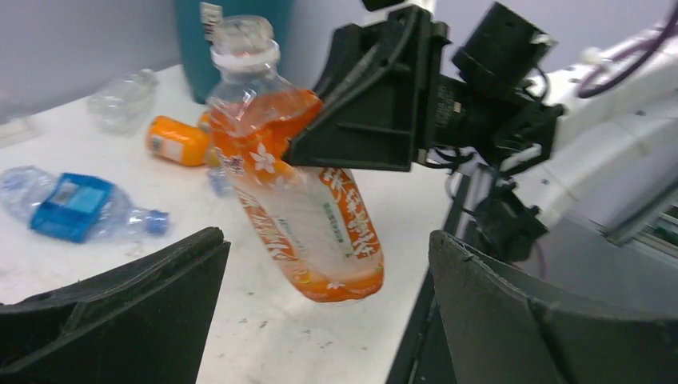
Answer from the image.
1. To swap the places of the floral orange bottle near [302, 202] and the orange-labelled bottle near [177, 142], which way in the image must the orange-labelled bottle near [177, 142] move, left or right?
right
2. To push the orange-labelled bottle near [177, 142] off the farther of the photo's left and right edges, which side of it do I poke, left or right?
left
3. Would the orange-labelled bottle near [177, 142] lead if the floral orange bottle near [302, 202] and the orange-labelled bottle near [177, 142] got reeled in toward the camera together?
no
